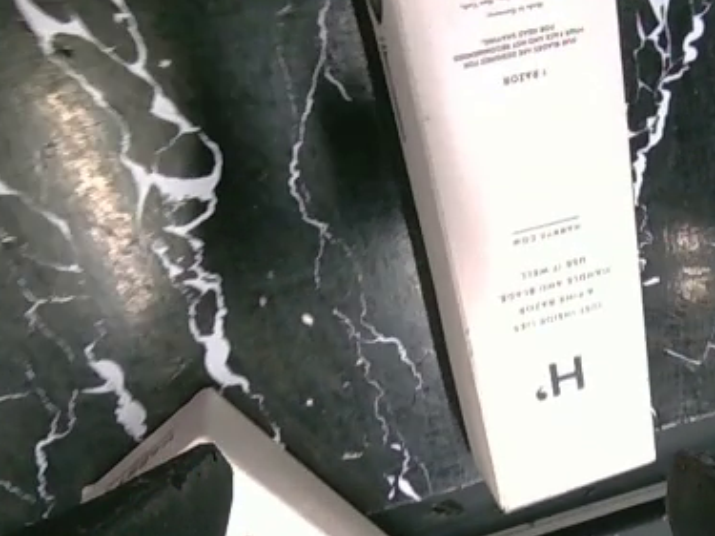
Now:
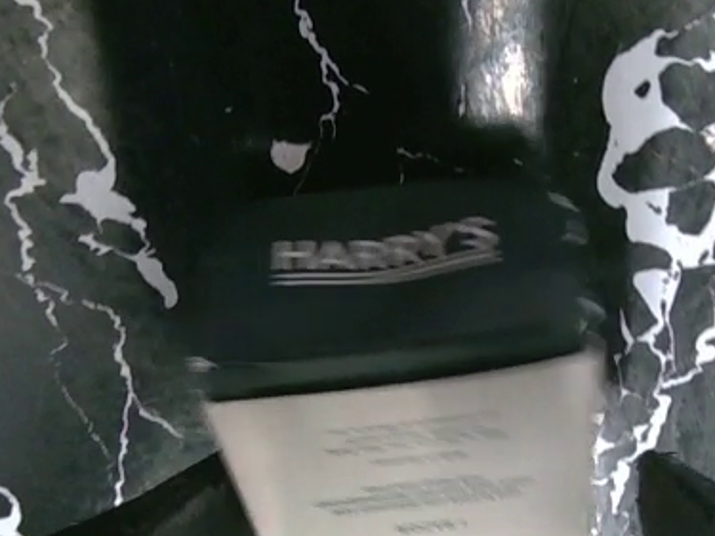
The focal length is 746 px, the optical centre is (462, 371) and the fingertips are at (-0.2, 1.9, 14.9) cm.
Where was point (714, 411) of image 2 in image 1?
[697, 107]
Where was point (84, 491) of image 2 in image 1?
[274, 149]
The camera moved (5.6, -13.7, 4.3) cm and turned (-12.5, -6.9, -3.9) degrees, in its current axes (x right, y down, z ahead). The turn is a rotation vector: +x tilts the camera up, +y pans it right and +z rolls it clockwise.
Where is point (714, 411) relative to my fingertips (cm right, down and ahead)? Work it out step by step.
Match in image 1: (697, 107)
Lens distortion: small
With the camera's turn undone = (697, 107) rotated by (12.5, 6.9, 3.9) degrees = (861, -92)
Shift in y = -92 - 411 = -503 px
Pixels from centre = -92 - 371 = -463 px
Depth = (focal length * move down - pixels from centre * move ahead) / shift = (746 * (-13.7) - (-463) * 4.3) / (-503) = (-10220.2 - (-1990.9)) / (-503) = -8229.3 / (-503) = 16.4 cm
Right of the camera = (x - centre x) * depth / focal length = (714 - 462) * 16.4 / 746 = 5.5 cm
Down from the camera = (y - centre y) * depth / focal length = (411 - 371) * 16.4 / 746 = 0.9 cm
From the fingertips = (right, down, depth) - fingertips = (5.5, 0.9, 16.4) - (-0.2, 1.9, 14.9) = (5.7, -1.0, 1.5) cm
If I closed now, would that point be between the fingertips? no
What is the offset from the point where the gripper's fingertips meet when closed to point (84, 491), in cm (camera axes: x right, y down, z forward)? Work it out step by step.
Match in image 1: (274, 149)
Lens distortion: small
With the camera's turn undone = (274, 149) rotated by (12.5, 6.9, 3.9) degrees = (376, -47)
Shift in y = -47 - 491 = -538 px
Pixels from centre = -47 - 371 = -418 px
Depth = (focal length * move down - pixels from centre * move ahead) / shift = (746 * (-13.7) - (-418) * 4.3) / (-538) = (-10220.2 - (-1797.4)) / (-538) = -8422.8 / (-538) = 15.7 cm
Right of the camera = (x - centre x) * depth / focal length = (84 - 462) * 15.7 / 746 = -8.0 cm
Down from the camera = (y - centre y) * depth / focal length = (491 - 371) * 15.7 / 746 = 2.5 cm
From the fingertips = (right, down, depth) - fingertips = (-8.0, 2.5, 15.7) - (-0.2, 1.9, 14.9) = (-7.8, 0.6, 0.8) cm
If I closed now, would that point be between the fingertips? no
